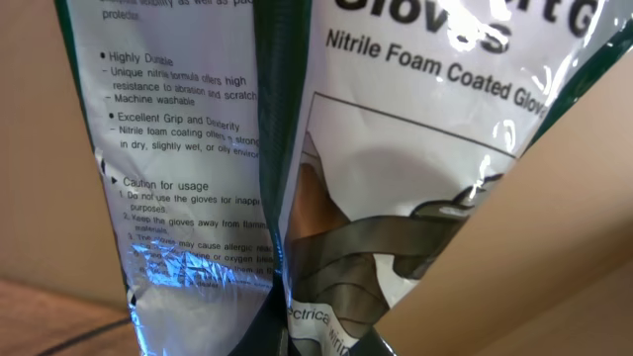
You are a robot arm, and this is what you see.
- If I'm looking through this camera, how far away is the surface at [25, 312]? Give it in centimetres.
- It's 23.2 centimetres away.
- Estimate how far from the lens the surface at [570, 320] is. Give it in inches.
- Depth: 24.6 inches.
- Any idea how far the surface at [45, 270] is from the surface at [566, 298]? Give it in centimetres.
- Roughly 84.0 centimetres in a straight line.
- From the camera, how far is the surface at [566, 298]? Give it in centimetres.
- Roughly 64.4 centimetres.
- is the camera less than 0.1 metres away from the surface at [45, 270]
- no
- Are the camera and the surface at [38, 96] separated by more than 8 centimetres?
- yes
